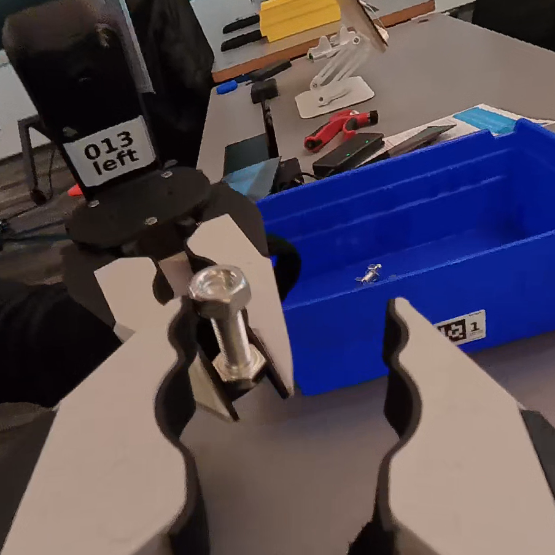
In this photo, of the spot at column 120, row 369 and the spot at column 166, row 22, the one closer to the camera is the spot at column 120, row 369.
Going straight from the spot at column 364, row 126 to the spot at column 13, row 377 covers 0.816 m.
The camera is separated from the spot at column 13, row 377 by 0.367 m.
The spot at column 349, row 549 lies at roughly 0.290 m from the camera.
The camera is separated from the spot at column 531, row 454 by 0.077 m.
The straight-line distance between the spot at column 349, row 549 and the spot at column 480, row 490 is 0.261 m.
